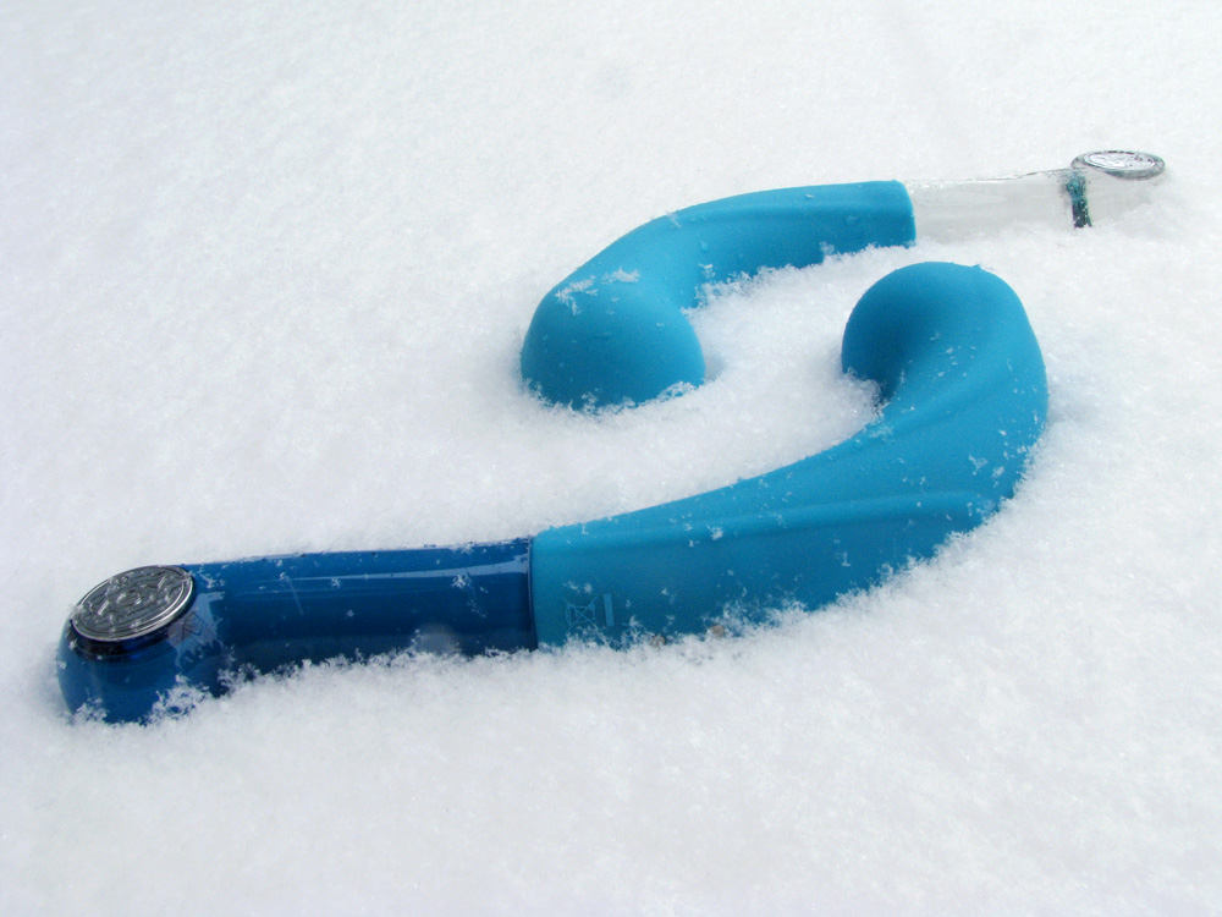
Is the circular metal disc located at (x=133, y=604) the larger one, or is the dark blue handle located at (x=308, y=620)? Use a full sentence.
If the circular metal disc located at (x=133, y=604) and the dark blue handle located at (x=308, y=620) were placed side by side, the bigger would be the dark blue handle.
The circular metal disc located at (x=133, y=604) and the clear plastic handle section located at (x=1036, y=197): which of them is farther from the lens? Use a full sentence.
Looking at the circular metal disc located at (x=133, y=604) and the clear plastic handle section located at (x=1036, y=197), the one further back is the clear plastic handle section.
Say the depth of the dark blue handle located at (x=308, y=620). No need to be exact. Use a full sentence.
Relative to the camera, the dark blue handle located at (x=308, y=620) sits at a depth of 244 millimeters.
